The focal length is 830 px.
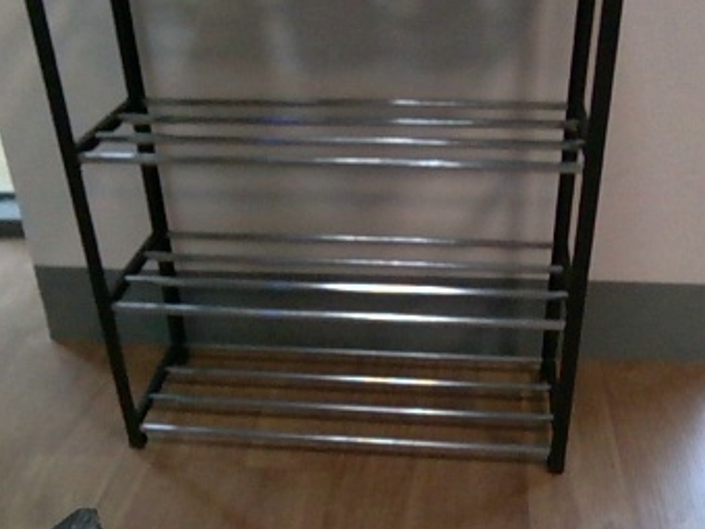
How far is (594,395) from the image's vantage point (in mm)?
1028

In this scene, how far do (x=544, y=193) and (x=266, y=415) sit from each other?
1.418ft

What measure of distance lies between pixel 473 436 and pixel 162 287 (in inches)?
18.05

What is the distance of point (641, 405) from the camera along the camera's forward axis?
100.8cm

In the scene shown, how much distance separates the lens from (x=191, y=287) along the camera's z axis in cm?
110.7

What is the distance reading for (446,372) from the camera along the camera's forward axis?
1.069 metres

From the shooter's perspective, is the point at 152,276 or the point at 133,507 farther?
the point at 152,276

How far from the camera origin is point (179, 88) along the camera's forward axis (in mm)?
980

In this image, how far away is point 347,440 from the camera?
3.089ft

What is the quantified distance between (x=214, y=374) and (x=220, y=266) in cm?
14.3

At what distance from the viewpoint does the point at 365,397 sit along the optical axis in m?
1.043

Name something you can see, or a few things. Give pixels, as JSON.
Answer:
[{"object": "shoe rack", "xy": [341, 158]}]

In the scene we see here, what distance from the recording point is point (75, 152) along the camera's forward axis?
83.4 centimetres

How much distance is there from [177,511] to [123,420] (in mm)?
186

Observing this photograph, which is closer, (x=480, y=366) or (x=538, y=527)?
(x=538, y=527)

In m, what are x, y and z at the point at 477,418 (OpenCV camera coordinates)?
(0.148, 0.181, 0.960)

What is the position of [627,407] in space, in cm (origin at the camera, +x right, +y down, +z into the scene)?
(34.2, 17.8, 100.5)
